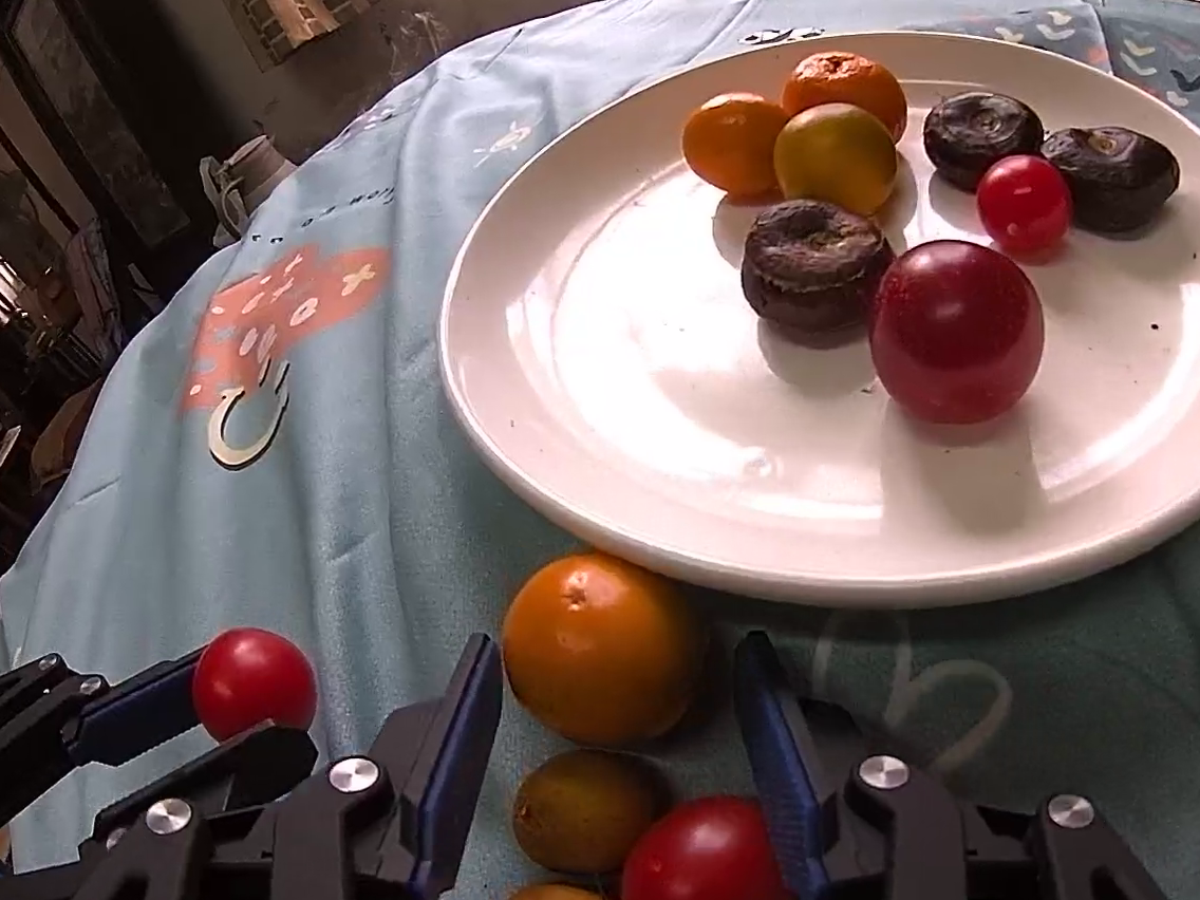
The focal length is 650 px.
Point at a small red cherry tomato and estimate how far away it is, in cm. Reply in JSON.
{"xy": [1024, 202], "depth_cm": 13.9}
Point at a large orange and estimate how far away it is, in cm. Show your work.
Pixel: (600, 648)
Endpoints: (508, 605), (694, 698)
Size in the image = √((694 - 508)² + (698 - 605)²) = 208 px
True size ≈ 3.7 cm
Distance = focal length × true size / size in the image = 650 × 3.7 / 208 = 11.6 cm
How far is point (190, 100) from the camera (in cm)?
107.5
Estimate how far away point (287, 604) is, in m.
0.187
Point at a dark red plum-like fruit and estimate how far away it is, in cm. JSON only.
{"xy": [958, 331], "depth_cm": 11.2}
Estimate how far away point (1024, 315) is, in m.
0.109
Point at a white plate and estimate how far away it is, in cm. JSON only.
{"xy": [660, 388], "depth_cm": 17.3}
